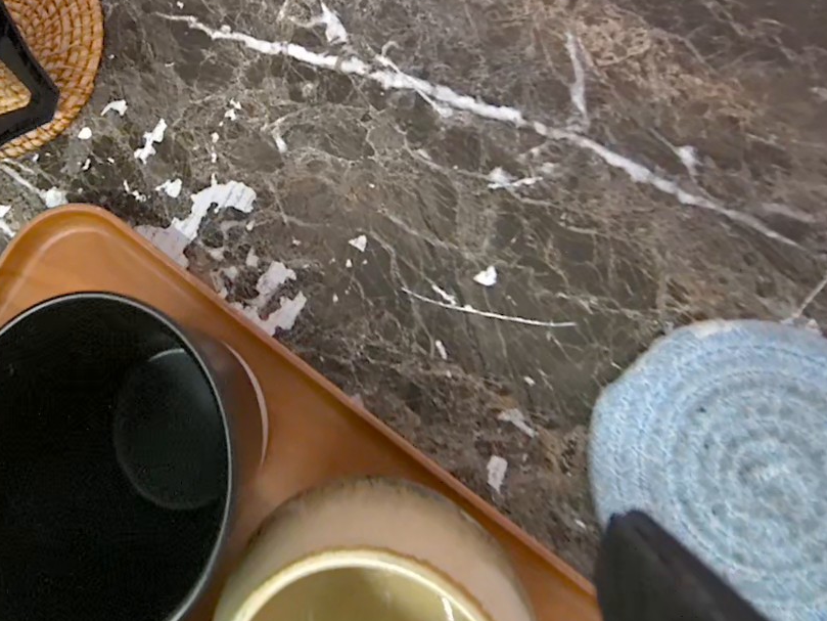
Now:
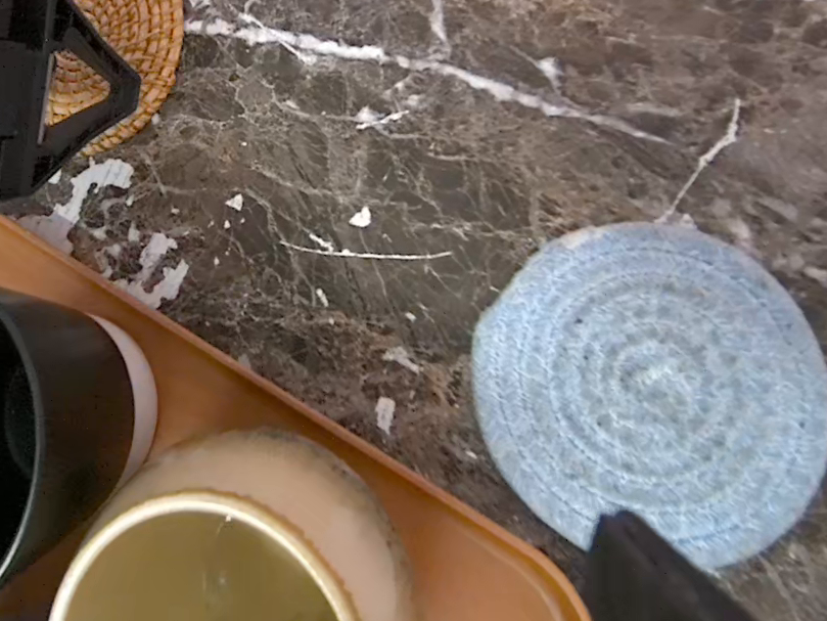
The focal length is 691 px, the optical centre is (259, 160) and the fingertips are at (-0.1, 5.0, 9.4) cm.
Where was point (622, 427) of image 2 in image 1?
[736, 518]
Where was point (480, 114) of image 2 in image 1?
[615, 191]
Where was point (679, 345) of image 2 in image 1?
[799, 447]
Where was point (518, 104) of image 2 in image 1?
[654, 188]
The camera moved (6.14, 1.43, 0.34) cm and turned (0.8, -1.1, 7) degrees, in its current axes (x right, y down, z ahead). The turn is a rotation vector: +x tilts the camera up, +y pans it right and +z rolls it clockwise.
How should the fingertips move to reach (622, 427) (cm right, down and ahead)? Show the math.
In image 1: (736, 518)
Lens distortion: small
With the camera's turn undone = (736, 518) rotated by (-0.8, 1.1, -7) degrees = (801, 472)
Shift in x = 801 − 622 = 179 px
Pixels from centre = 801 − 259 = 542 px
Depth = (focal length × move right − pixels from centre × move ahead) ÷ shift = (691 × 6.14 − 542 × 0.34) ÷ 179 = (4242.74 − 184.28) ÷ 179 = 4058.46 ÷ 179 = 22.7 cm
Right of the camera ≈ 11.9 cm
Down from the camera ≈ 8.2 cm
From the fingertips = (right, down, depth) − fingertips = (11.9, 8.2, 22.7) − (-0.1, 5.0, 9.4) = (12.0, 3.2, 13.3) cm
Between the fingers? no
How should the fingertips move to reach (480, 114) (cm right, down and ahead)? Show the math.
In image 1: (615, 191)
Lens distortion: small
With the camera's turn undone = (615, 191) rotated by (-0.8, 1.1, -7) degrees = (634, 156)
Shift in x = 634 − 480 = 154 px
Pixels from centre = 634 − 259 = 375 px
Depth = (focal length × move right − pixels from centre × move ahead) ÷ shift = (691 × 6.14 − 375 × 0.34) ÷ 154 = (4242.74 − 127.5) ÷ 154 = 4115.24 ÷ 154 = 26.7 cm
Right of the camera = (x − centre x) × depth ÷ focal length = (480 − 259) × 26.7 ÷ 691 = 8.5 cm
Down from the camera = (y − centre y) × depth ÷ focal length = (114 − 160) × 26.7 ÷ 691 = -1.8 cm
From the fingertips = (right, down, depth) − fingertips = (8.5, -1.8, 26.7) − (-0.1, 5.0, 9.4) = (8.6, -6.8, 17.3) cm
Between the fingers? no
